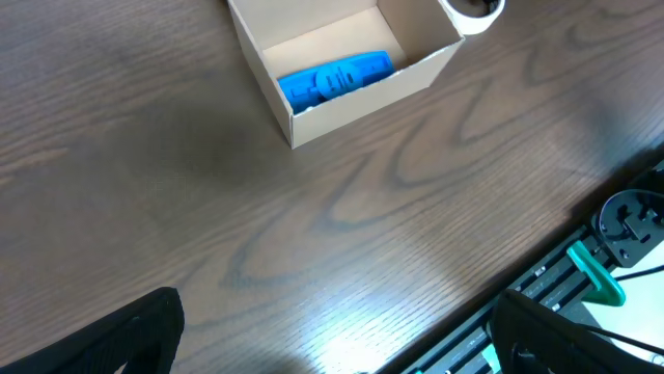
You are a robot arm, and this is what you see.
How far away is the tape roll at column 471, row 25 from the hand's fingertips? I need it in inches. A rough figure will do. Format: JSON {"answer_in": 18}
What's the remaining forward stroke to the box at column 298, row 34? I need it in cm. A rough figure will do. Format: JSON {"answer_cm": 39}
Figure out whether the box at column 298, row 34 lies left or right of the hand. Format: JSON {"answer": "left"}
